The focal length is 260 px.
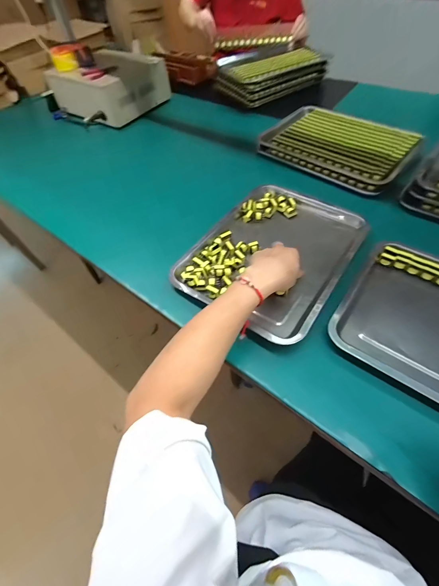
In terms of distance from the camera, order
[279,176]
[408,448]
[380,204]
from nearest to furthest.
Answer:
[408,448]
[380,204]
[279,176]

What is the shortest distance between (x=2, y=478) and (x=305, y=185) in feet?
6.482

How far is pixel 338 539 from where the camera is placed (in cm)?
39.0

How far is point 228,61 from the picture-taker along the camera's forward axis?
3.404ft

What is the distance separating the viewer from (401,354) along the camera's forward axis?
0.418 m

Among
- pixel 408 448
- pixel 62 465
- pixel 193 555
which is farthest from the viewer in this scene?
pixel 62 465

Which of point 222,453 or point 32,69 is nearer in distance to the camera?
point 222,453

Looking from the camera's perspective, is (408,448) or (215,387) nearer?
(408,448)

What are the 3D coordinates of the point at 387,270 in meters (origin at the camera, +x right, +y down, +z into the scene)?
(0.336, -0.046, 0.524)

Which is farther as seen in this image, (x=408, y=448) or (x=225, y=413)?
(x=225, y=413)

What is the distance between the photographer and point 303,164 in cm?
72.8

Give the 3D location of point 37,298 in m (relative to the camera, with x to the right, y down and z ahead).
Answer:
(-1.035, 0.033, 1.487)

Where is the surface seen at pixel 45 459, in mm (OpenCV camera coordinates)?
(-986, 938, 1481)

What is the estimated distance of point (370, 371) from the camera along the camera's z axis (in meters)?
0.397

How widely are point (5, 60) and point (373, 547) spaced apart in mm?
1862

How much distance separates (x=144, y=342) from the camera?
1.308 metres

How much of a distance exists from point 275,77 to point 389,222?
0.679 m

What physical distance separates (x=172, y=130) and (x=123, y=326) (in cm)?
93.2

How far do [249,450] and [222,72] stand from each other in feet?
4.880

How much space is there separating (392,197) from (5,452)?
6.804 feet

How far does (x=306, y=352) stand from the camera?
415mm

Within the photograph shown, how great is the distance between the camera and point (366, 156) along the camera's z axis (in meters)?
0.674

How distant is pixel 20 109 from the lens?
1.165 meters
